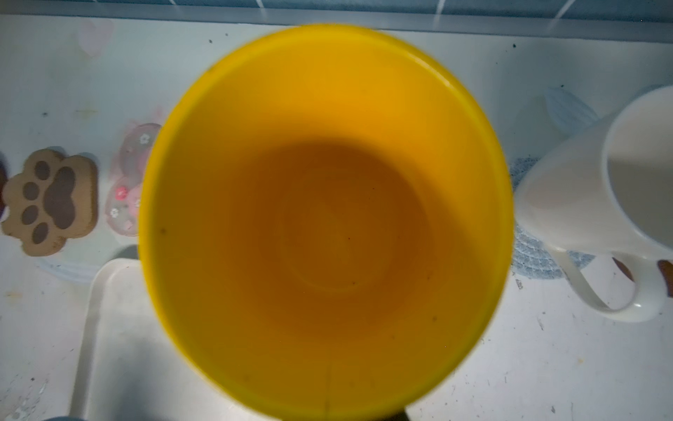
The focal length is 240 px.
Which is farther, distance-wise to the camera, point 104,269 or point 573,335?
point 104,269

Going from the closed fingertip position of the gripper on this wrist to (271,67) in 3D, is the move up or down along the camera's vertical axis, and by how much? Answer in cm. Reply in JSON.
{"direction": "up", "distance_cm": 8.5}

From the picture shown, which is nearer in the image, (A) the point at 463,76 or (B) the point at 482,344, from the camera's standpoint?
(B) the point at 482,344

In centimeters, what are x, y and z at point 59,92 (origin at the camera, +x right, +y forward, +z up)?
(-35.5, 29.9, 15.1)

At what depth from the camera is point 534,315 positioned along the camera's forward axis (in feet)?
0.70

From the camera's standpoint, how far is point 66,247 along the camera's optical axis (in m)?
0.28

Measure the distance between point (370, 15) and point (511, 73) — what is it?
167 millimetres

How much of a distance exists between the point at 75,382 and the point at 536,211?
0.47 m

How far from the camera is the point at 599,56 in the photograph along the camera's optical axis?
0.23 m

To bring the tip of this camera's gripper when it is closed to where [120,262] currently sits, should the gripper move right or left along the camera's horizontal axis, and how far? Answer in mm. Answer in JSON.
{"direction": "left", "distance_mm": 244}

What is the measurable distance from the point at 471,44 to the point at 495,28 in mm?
41

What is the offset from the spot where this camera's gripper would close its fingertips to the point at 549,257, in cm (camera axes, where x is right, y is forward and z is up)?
(18.7, 11.9, 1.9)

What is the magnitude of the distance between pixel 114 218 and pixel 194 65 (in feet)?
0.62

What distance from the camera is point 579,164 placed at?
0.440 feet

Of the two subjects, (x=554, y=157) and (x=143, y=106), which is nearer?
(x=554, y=157)

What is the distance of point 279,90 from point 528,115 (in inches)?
10.58

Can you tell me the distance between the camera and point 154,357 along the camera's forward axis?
0.25 m

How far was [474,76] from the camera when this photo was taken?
242 mm

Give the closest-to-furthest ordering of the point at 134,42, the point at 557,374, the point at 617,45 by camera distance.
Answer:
1. the point at 557,374
2. the point at 617,45
3. the point at 134,42

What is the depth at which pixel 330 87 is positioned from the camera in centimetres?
6.5

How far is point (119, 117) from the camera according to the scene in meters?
0.29

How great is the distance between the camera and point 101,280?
262 millimetres

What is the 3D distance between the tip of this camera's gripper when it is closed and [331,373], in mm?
19

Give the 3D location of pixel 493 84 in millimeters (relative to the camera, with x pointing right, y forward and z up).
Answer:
(153, 239, 127)

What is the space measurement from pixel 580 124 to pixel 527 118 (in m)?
0.05

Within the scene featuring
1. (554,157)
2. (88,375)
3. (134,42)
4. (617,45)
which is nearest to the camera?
(554,157)

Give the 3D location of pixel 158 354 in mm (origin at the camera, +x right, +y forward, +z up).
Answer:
(-192, 248, -132)
